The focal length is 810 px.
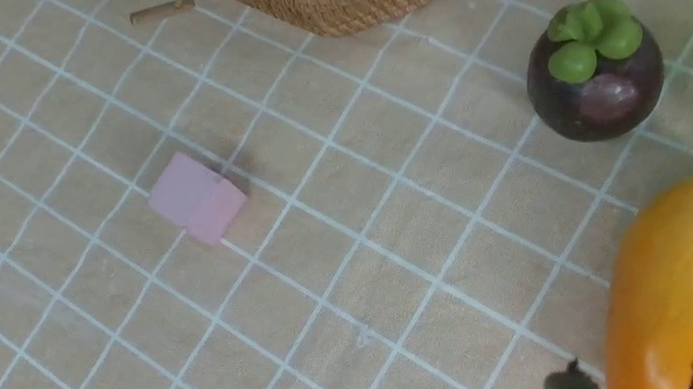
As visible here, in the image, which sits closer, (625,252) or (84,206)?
(625,252)

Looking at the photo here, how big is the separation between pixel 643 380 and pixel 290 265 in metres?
0.192

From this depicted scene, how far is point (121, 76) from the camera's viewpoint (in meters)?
0.521

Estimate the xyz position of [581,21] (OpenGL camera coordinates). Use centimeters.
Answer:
(10.6, 7.9, -38.0)

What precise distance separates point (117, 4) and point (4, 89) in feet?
0.310

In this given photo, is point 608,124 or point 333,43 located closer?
point 608,124

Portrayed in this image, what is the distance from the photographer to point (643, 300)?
1.127 feet

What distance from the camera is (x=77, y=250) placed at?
48.7 centimetres

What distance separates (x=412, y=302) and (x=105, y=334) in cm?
18.0

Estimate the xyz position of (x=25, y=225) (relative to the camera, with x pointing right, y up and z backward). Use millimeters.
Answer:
(-200, -19, -504)

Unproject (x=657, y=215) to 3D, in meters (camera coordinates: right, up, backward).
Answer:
(0.135, -0.009, -0.360)

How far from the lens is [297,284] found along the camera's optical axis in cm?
44.2

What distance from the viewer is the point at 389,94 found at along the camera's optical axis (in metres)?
0.465

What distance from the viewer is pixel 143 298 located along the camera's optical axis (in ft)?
1.524

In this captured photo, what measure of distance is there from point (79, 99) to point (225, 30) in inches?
4.15

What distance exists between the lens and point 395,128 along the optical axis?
1.499 ft

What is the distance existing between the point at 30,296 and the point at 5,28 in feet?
0.645

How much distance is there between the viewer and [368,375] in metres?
0.415

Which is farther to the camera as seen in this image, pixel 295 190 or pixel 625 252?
pixel 295 190

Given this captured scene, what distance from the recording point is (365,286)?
1.415ft

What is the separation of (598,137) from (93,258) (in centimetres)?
29.2
